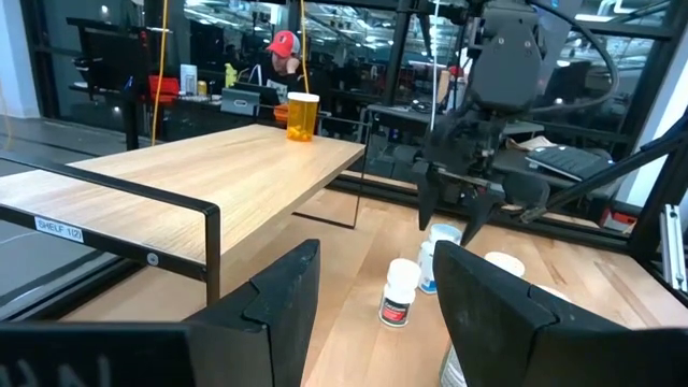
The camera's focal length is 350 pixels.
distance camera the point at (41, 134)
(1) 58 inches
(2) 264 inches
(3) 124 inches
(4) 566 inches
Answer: 3
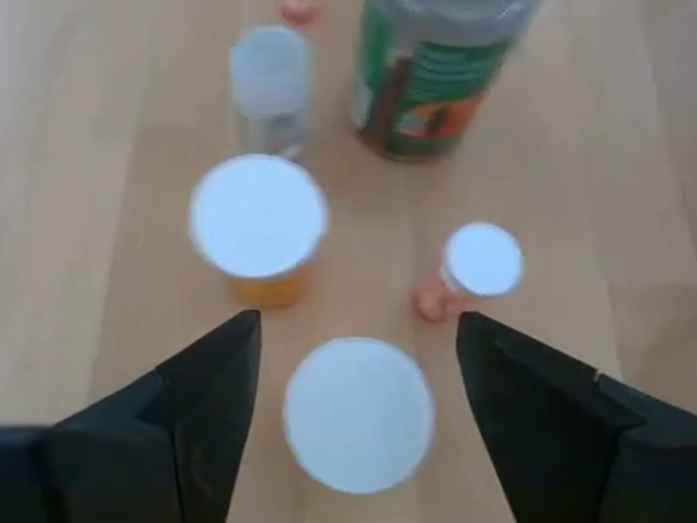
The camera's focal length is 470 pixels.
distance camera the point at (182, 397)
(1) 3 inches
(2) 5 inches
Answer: 1
